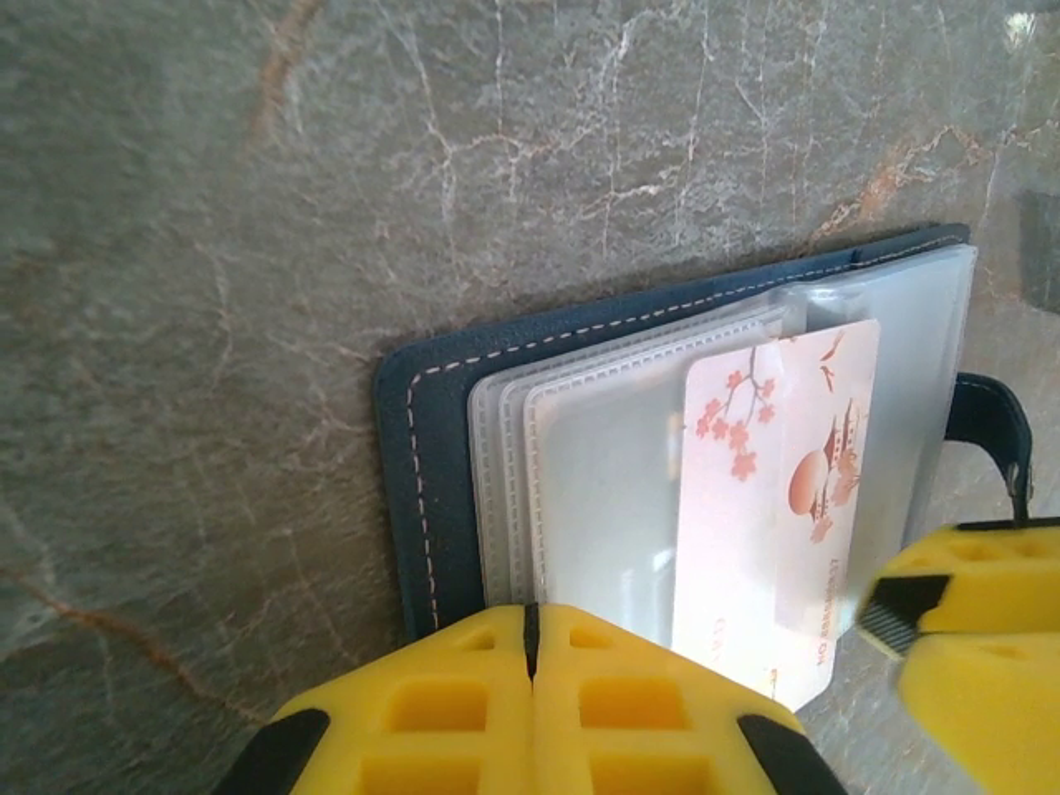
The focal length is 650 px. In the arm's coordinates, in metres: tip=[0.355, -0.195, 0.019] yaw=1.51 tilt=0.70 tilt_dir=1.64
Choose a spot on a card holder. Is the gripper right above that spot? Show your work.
Card holder: pixel (433, 481)
Where the gripper would land: (495, 610)
Error right in the picture: about -0.011 m
Error up in the picture: about 0.027 m
Picture right, in the arm's axes = (cos(yaw), sin(yaw)) = (cos(1.51), sin(1.51)) = (0.061, 0.998)
Picture up, in the arm's axes = (-sin(yaw), cos(yaw)) = (-0.998, 0.061)
Move = error right * picture right + error up * picture up = -0.011 * (0.061, 0.998) + 0.027 * (-0.998, 0.061) = (-0.028, -0.009) m
New position = tip + move = (0.355, -0.195) + (-0.028, -0.009) = (0.327, -0.204) m
Length of the move = sqrt((-0.028)^2 + (-0.009)^2) = 0.029 m
Lined up (within 0.02 m)? 0.029 >= 0.02, so no
